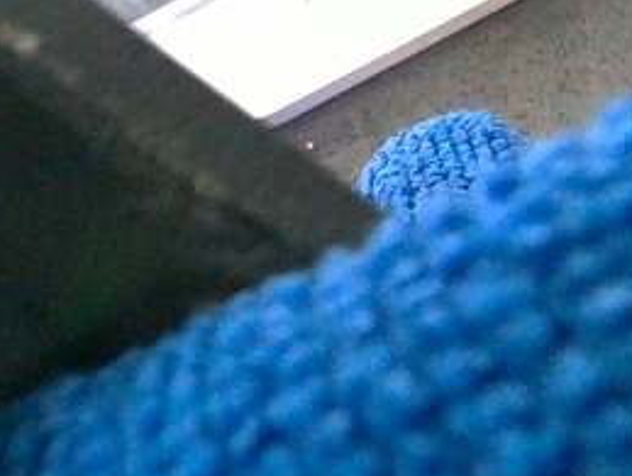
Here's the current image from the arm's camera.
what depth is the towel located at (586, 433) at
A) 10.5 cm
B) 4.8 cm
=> B) 4.8 cm
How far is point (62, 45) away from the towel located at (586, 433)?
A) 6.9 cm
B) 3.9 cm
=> B) 3.9 cm
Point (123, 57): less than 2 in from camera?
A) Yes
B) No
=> B) No
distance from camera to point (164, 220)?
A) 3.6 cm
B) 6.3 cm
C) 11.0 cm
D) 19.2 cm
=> B) 6.3 cm
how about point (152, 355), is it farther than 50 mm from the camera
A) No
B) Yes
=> B) Yes
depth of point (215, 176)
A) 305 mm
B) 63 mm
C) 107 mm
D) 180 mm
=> B) 63 mm
